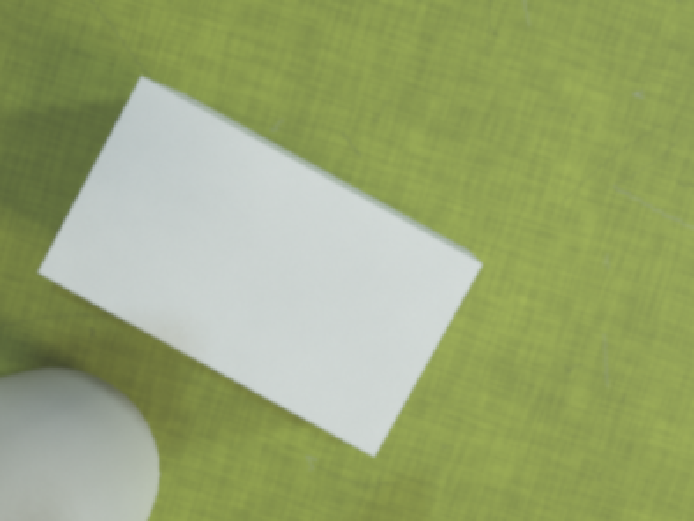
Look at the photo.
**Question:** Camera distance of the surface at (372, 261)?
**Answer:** Approximately 19.5 cm.

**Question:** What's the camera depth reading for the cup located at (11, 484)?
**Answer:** That's 15.4 cm.

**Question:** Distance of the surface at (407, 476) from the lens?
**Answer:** Depth: 23.9 cm.

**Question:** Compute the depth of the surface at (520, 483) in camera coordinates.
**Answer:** That's 23.7 cm.

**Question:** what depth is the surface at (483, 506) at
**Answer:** Estimated at 23.8 cm.

